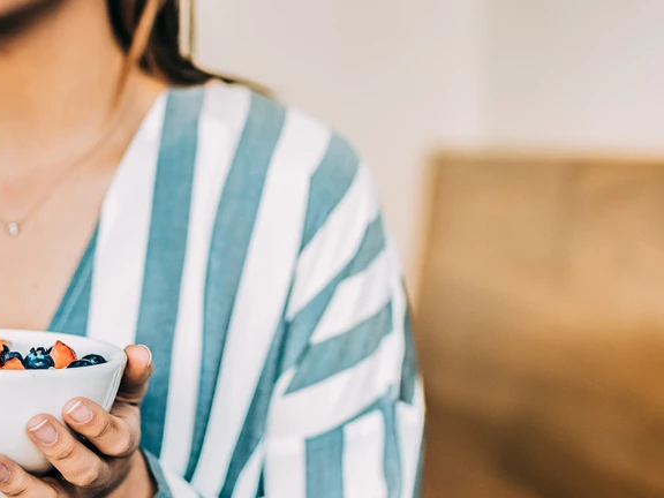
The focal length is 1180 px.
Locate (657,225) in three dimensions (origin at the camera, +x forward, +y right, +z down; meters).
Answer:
(1.52, 0.42, -0.03)

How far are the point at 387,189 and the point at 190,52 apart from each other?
129 centimetres

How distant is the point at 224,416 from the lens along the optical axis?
86 centimetres

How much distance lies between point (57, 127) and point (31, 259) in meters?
0.12

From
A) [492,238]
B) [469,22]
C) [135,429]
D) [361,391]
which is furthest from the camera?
[469,22]

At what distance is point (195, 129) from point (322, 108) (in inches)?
46.0

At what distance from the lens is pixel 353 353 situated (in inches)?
33.3

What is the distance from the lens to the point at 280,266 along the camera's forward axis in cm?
87

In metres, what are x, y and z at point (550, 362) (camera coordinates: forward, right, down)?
(1.76, 0.33, 0.17)

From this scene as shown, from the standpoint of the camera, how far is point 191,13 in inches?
38.8

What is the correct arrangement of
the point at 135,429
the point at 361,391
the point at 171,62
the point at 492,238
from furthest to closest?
the point at 492,238 → the point at 171,62 → the point at 361,391 → the point at 135,429

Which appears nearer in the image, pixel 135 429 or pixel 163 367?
pixel 135 429

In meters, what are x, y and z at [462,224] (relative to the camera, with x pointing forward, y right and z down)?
(2.14, 0.24, -0.04)

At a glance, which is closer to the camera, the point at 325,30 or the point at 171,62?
the point at 171,62

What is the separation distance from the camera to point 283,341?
2.84ft

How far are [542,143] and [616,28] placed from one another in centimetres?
32

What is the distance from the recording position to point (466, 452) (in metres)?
2.02

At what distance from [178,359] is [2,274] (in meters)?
0.14

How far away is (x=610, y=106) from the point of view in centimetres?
188

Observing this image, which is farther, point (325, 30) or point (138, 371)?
point (325, 30)

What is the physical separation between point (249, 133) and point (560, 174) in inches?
37.8

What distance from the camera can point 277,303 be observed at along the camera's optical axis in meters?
0.86

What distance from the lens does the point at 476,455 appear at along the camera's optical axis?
1996mm
